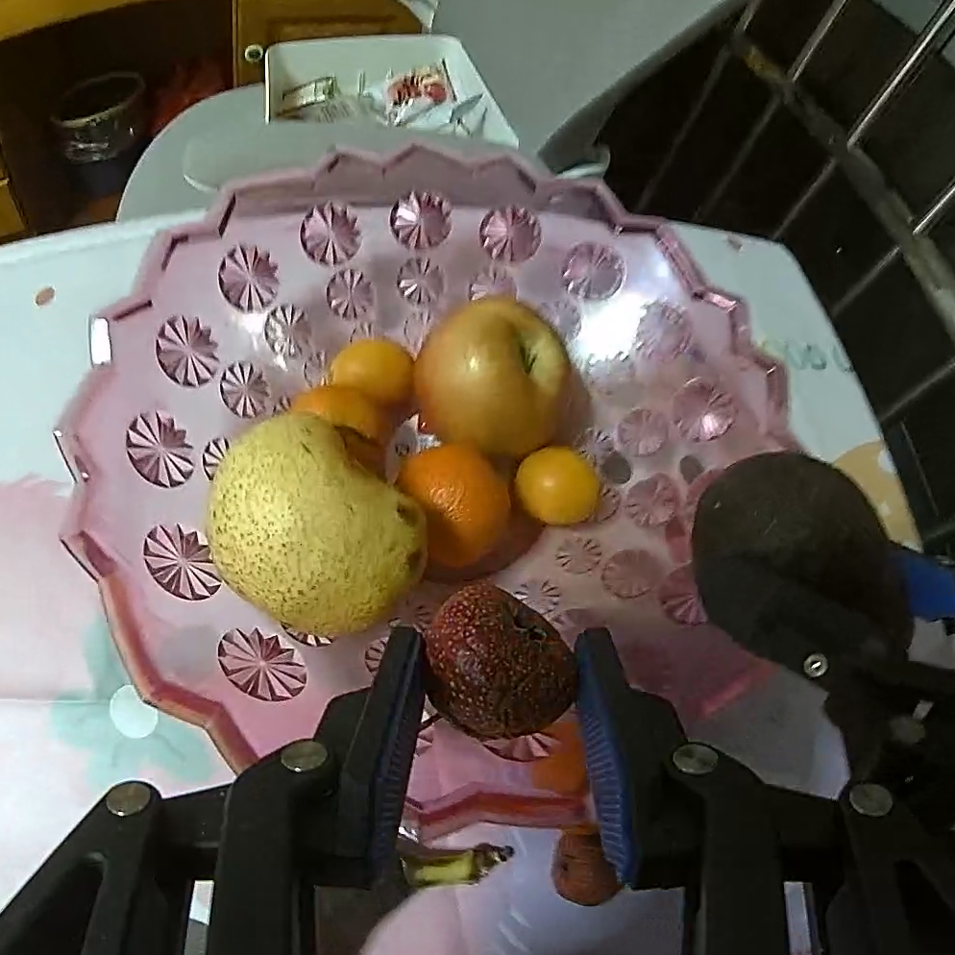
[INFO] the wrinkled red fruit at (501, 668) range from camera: 10.6 cm.
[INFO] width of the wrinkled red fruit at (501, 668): 3.1 cm.
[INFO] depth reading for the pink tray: 21.8 cm.
